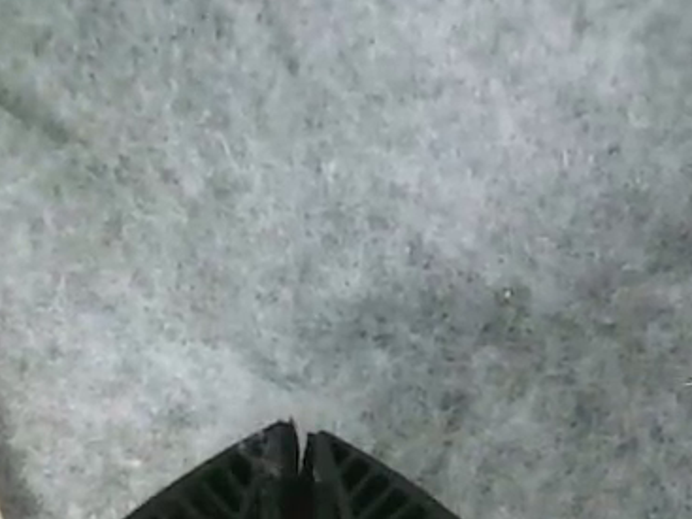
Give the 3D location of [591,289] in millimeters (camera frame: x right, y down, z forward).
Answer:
(42, 5, 145)

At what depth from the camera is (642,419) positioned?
0.146m

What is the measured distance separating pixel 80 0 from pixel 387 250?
6.3 cm

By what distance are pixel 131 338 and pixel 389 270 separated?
0.045m

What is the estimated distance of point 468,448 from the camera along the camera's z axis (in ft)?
0.477

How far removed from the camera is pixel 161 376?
0.143 m

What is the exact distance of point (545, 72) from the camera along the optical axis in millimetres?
144

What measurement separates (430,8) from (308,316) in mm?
54

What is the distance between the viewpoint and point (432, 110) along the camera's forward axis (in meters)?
0.143

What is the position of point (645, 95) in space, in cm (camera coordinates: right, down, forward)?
(5.0, -2.7, 14.4)

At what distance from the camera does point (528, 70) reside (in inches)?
5.65

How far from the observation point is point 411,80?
0.143 meters

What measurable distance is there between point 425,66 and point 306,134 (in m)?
0.023

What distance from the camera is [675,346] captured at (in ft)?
0.478

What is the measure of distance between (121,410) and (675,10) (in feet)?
0.375

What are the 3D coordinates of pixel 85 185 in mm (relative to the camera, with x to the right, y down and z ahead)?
(-42, -12, 140)

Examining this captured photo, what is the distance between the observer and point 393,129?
5.64 inches
